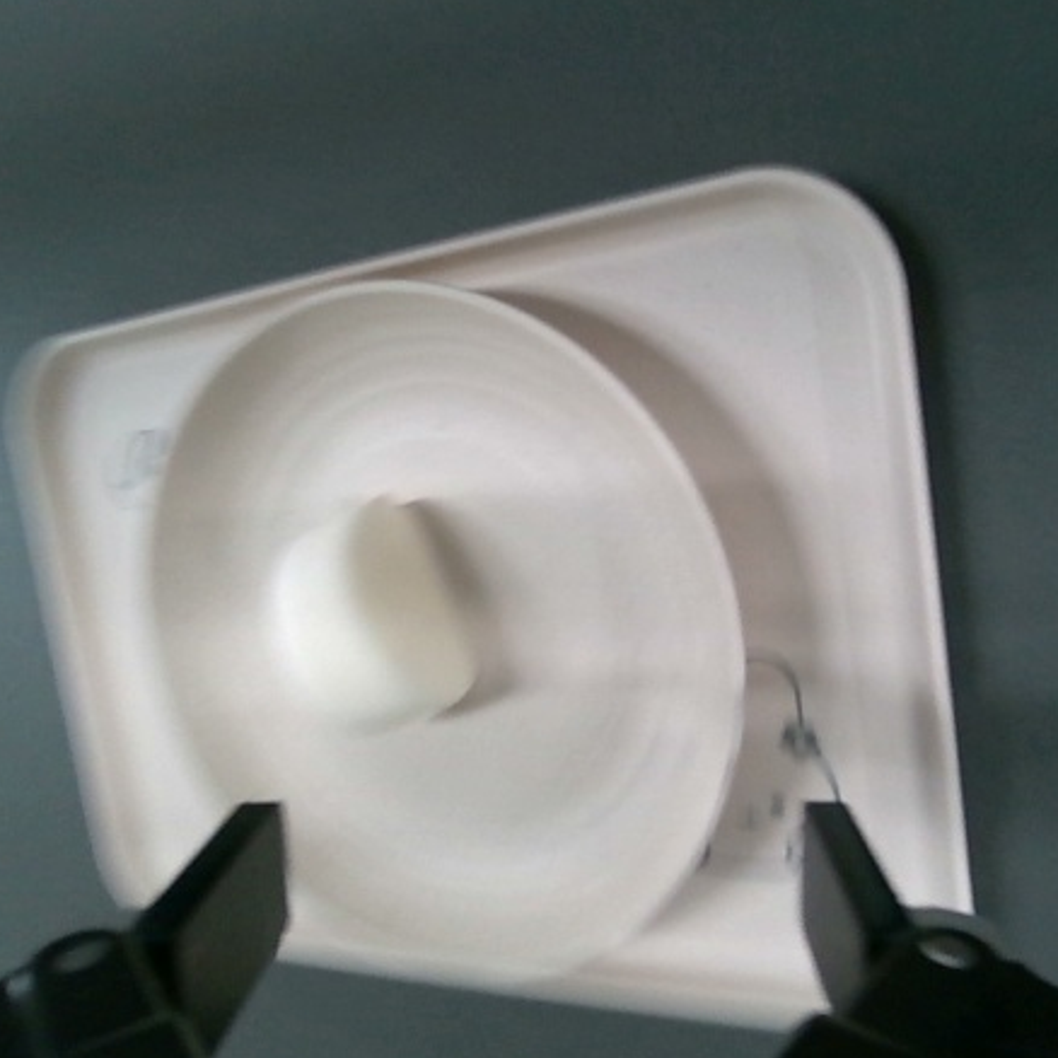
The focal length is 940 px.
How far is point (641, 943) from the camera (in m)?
0.282
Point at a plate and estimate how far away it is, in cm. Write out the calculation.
Pixel: (496, 839)
Endpoints: (247, 345), (658, 910)
Span in pixels = √((658 - 247)² + (910 - 345)²) = 699 px
Real span ≈ 21.0 cm
Distance = focal length × real span / span in pixels = 940 × 21.0 / 699 = 28.2 cm
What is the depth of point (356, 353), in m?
0.286
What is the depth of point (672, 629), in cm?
26.2
